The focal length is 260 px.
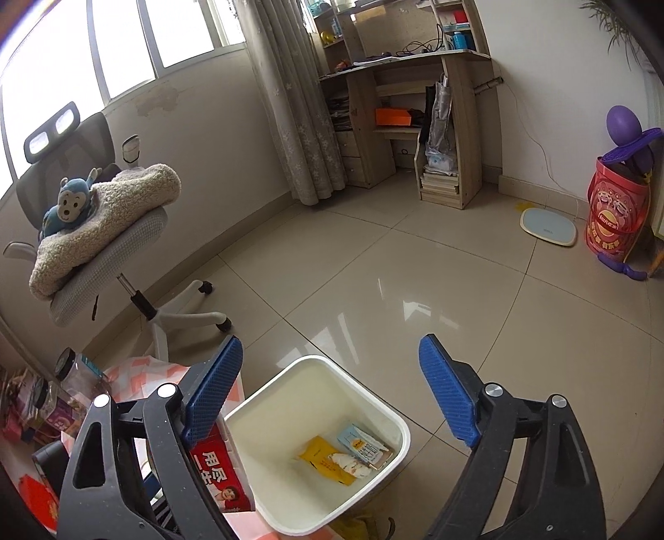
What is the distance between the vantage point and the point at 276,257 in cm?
114.7

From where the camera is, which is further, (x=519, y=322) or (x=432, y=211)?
(x=432, y=211)

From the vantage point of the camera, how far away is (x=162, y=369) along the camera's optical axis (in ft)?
1.57

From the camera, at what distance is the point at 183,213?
3.833 feet

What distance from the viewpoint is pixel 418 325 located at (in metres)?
0.68

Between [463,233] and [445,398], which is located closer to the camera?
[445,398]

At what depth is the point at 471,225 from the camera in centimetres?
94.1

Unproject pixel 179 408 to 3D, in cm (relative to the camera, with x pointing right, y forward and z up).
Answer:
(-4.8, 6.2, -4.3)

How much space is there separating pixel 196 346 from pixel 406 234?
0.94m

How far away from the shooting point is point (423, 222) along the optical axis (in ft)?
3.43

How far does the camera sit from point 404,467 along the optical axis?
16.20 inches

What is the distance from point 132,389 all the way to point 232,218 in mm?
1127

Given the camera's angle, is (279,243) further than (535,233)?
Yes

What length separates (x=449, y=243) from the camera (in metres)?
0.90

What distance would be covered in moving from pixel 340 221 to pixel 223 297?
65.6 cm

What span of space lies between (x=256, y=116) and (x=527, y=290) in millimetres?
1518

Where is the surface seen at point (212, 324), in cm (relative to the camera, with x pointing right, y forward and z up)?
(-42.0, 81.8, -18.4)
